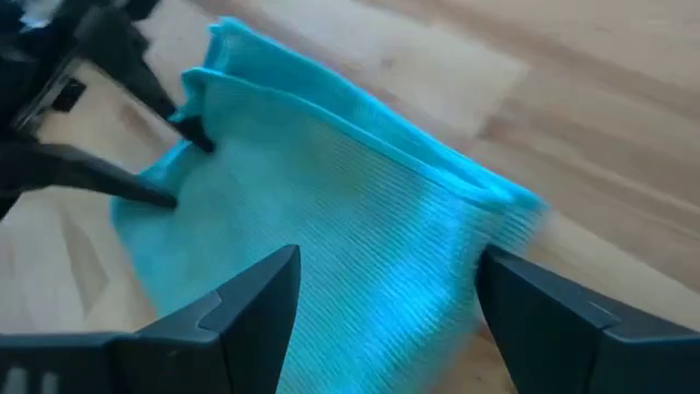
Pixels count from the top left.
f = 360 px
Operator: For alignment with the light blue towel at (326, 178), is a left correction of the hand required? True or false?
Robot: True.
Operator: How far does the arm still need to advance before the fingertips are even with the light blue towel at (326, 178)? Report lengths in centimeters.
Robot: 5.9 cm more.
